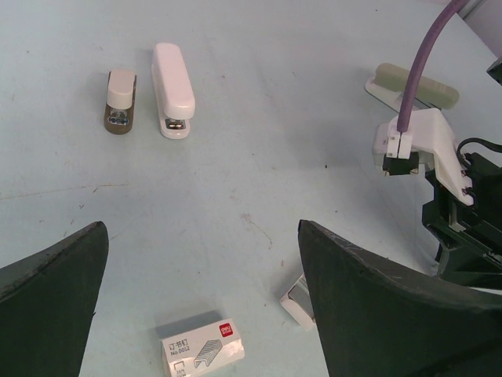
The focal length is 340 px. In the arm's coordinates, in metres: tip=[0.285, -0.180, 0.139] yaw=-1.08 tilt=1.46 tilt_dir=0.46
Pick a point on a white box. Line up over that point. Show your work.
White box: pixel (201, 349)
Spot straight below the gripper: (161, 304)
Gap right in the image ≈ 0.026 m
Gap up in the image ≈ -0.033 m
Image right, in the arm's axes = (cos(yaw), sin(yaw)) = (cos(-1.08), sin(-1.08)) = (0.471, -0.882)
Image up, in the arm's axes = (-sin(yaw), cos(yaw)) = (0.882, 0.471)
Move = gap right × image right + gap up × image up = 0.026 × (0.471, -0.882) + (-0.033) × (0.882, 0.471) = (-0.017, -0.038) m
Target = tip + move = (0.285, -0.180) + (-0.017, -0.038) = (0.268, -0.218) m
Distance to move = √((-0.017)² + (-0.038)²) = 0.042 m
Lined up already (within 0.02 m)? 0.042 ≥ 0.02, so no
